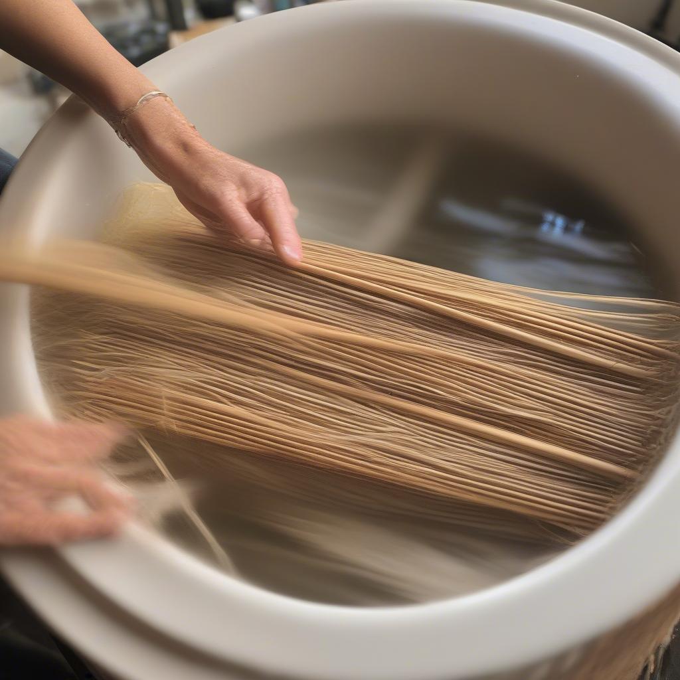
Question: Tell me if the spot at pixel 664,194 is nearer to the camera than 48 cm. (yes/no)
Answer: No

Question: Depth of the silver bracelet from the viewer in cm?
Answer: 93.5 cm

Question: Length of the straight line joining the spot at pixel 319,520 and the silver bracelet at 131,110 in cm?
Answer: 41.6 cm

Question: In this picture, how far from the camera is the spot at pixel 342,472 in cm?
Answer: 86.0 cm

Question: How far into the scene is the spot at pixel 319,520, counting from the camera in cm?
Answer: 87.1 cm

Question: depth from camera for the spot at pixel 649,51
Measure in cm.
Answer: 96.6 cm

